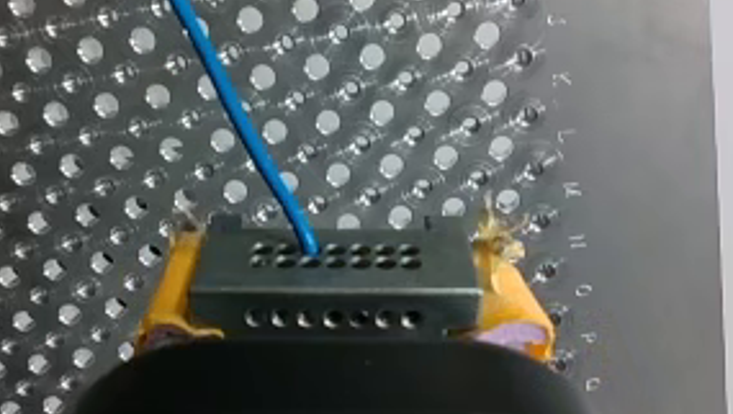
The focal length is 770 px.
depth to the surface at 351,81	275 mm.
camera-to-table at 610,129 distance	276 mm.
3D distance between the table at 610,129 and the surface at 577,137	11 mm.
measured depth of the surface at 317,132	281 mm.
camera range to the surface at 536,245	291 mm.
